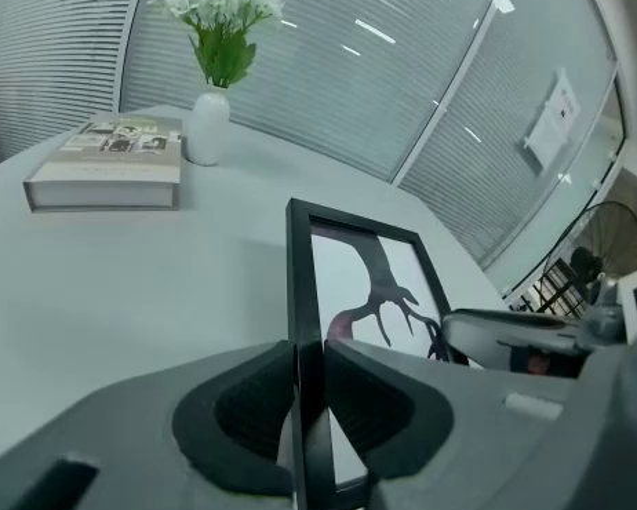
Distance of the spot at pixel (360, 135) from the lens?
Around 65.5 cm
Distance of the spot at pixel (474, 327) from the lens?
Around 12.1 cm
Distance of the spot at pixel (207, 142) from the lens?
Around 27.3 cm
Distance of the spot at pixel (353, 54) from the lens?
Around 47.3 cm
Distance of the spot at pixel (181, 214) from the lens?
Around 20.6 cm
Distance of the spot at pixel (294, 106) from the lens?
Around 56.8 cm
